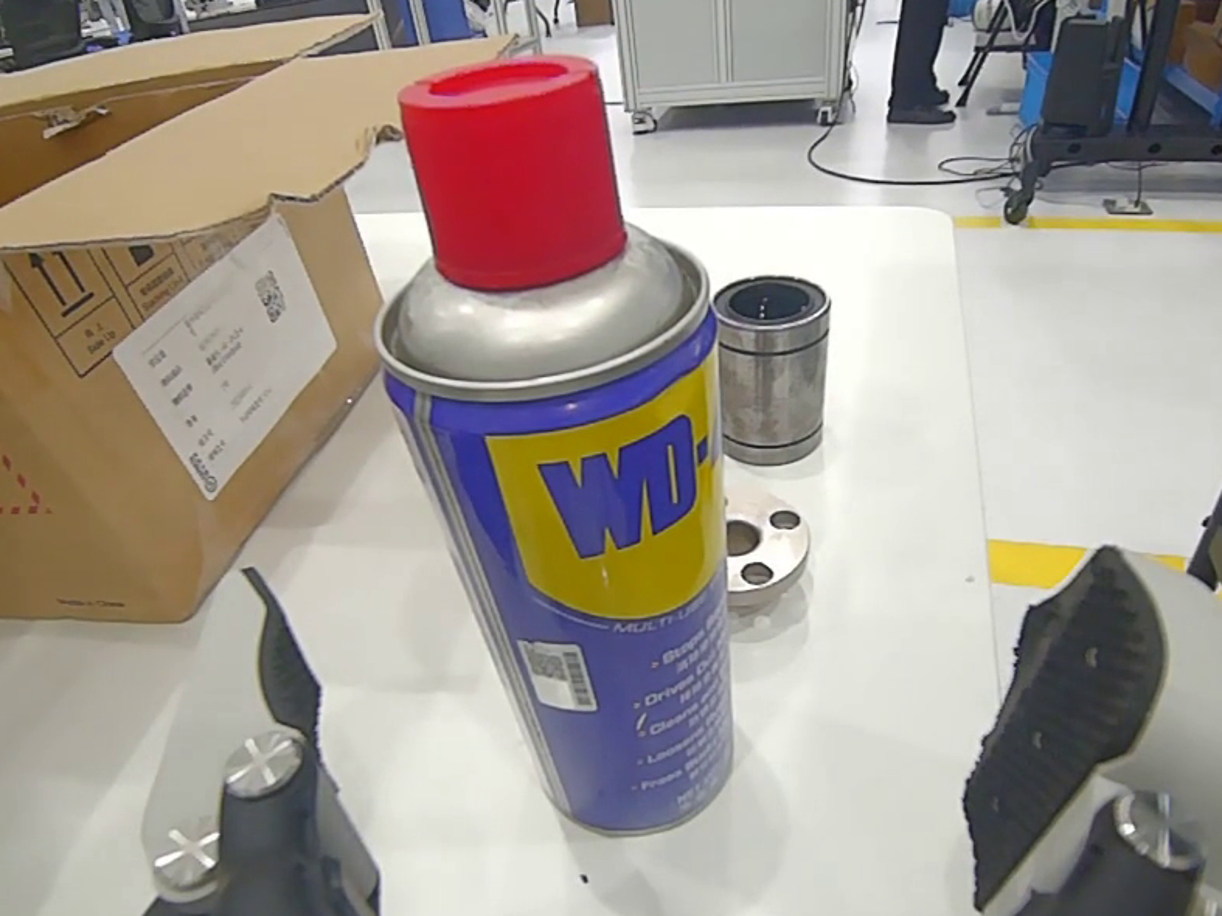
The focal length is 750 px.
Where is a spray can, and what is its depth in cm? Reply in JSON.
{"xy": [547, 356], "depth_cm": 12.0}
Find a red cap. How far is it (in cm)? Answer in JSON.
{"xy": [513, 156], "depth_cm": 11.0}
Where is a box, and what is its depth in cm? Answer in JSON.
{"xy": [58, 407], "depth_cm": 24.8}
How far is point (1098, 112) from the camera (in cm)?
211.0
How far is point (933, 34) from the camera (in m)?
2.85
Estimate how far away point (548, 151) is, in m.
0.11
